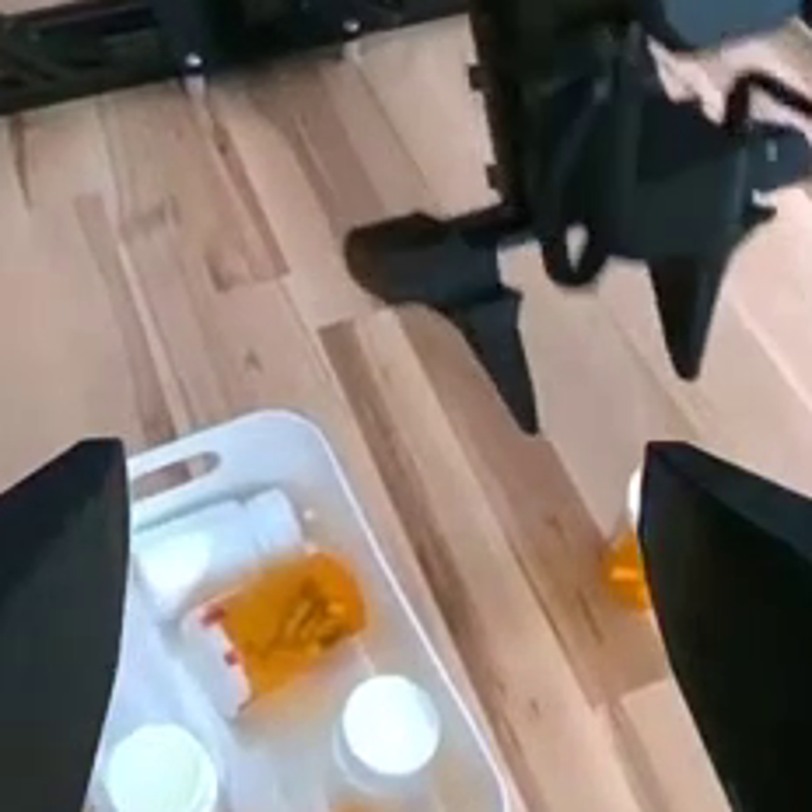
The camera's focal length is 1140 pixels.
> Does the bottle located at <267, 631> fit in 70 mm of space side to side? Reply YES or NO.
YES.
> Please tell me the depth of the bottle located at <267, 631> as seen from the camera.
489 mm.
> How long is the bottle located at <267, 631> physically?
80 mm.
